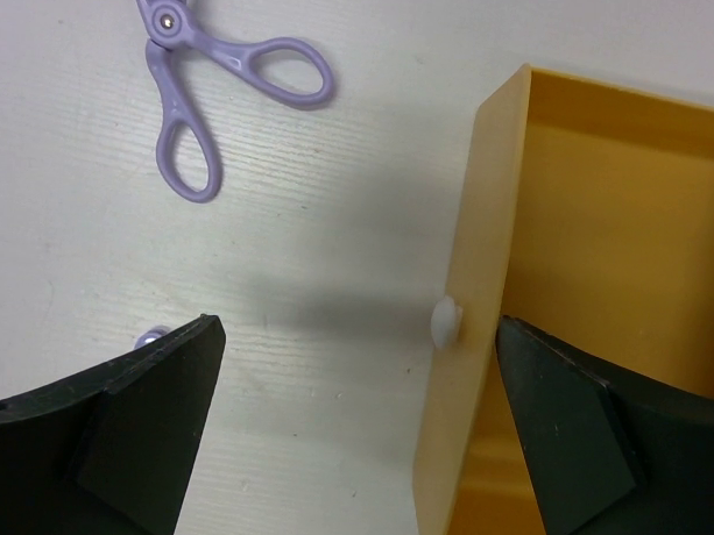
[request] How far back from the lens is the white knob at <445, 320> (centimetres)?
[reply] 17.9 cm
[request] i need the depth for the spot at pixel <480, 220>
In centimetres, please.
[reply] 17.3 cm
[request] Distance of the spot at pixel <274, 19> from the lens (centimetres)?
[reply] 19.1 cm
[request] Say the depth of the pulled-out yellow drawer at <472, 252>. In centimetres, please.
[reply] 17.8 cm
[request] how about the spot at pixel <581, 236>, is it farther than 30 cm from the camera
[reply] no
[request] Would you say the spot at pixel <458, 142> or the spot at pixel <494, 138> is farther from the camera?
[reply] the spot at pixel <458, 142>
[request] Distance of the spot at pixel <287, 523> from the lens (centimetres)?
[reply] 22.7 cm
